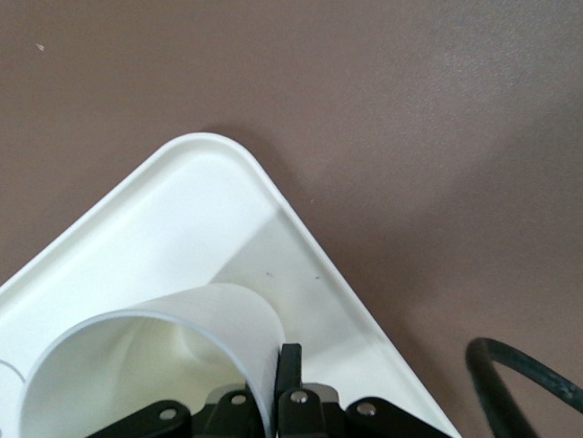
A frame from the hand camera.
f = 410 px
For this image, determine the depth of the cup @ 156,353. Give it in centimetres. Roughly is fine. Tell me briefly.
It's roughly 19 cm from the lens.
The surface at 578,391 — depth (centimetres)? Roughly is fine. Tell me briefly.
It's about 18 cm away.
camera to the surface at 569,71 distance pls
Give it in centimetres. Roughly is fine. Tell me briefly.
Approximately 17 cm.
